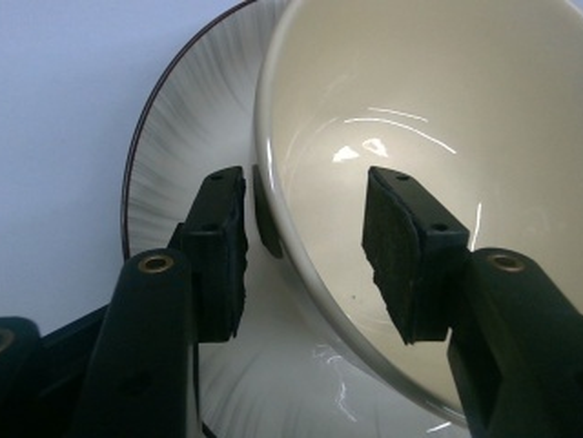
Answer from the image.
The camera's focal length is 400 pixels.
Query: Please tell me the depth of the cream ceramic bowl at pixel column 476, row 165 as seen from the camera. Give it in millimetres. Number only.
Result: 169
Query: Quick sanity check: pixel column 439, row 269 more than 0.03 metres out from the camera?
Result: yep
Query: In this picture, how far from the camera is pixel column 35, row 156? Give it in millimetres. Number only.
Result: 129
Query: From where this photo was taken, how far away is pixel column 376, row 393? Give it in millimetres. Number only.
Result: 138
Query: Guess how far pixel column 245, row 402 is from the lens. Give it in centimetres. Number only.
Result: 11.2
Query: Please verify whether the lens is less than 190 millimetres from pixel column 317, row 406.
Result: yep
